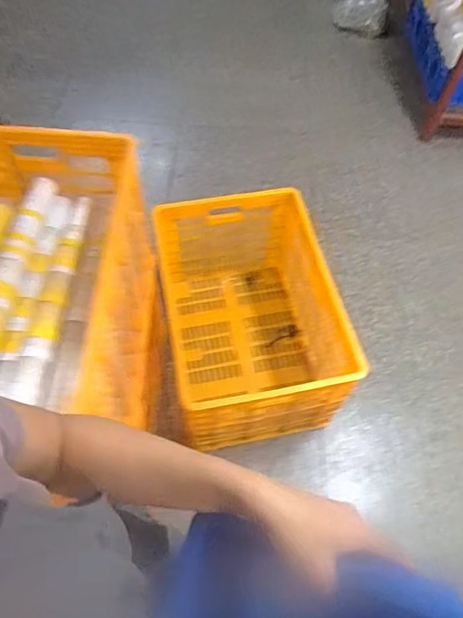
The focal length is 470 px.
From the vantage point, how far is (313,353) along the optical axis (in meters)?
1.464

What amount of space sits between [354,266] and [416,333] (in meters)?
0.320

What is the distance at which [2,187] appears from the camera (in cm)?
105.5

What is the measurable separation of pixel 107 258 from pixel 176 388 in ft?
2.178

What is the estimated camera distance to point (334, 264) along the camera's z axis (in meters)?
1.700

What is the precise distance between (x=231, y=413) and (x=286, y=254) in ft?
2.166

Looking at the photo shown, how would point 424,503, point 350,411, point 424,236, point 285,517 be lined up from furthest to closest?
point 424,236, point 350,411, point 424,503, point 285,517

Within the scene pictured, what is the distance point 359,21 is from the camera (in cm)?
242.5

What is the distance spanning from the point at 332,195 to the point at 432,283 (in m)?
0.520

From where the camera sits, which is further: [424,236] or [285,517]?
[424,236]

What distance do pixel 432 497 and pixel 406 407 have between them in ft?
0.859

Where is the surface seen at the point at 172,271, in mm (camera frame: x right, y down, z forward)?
(-196, -125, 1571)

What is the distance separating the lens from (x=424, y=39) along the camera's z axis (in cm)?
202.5

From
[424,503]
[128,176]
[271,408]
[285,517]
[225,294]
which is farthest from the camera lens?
[225,294]

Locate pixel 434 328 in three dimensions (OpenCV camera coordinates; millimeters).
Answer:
(688, 66, 1588)

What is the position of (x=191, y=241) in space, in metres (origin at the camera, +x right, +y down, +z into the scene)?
(-0.131, -0.220, 1.542)

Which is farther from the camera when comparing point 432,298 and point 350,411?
point 432,298

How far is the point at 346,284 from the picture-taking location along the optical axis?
65.57 inches

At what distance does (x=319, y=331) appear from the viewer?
143.7 centimetres

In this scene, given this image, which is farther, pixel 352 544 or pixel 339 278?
pixel 339 278

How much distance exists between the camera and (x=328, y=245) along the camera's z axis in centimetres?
174.5

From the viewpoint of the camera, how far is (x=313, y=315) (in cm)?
144.5

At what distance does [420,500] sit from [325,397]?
1.433ft
